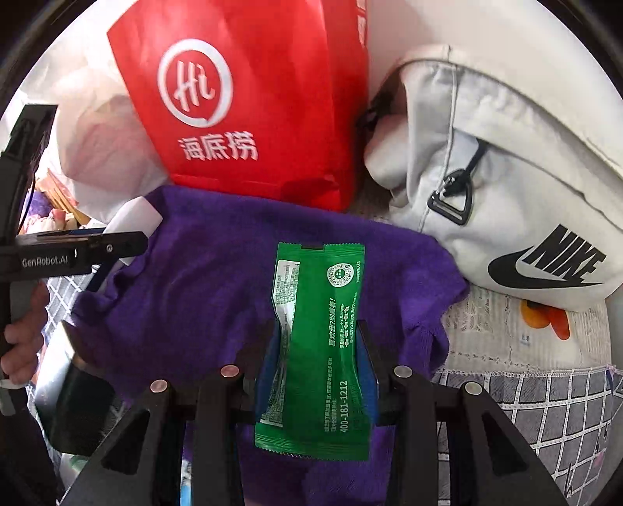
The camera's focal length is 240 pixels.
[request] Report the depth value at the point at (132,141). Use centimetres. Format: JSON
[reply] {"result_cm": 21.3}
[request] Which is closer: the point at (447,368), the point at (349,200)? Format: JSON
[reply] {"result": "point at (447,368)"}
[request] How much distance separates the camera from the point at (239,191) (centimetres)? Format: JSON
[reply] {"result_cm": 22.5}
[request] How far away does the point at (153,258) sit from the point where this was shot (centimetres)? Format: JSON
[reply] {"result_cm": 23.2}
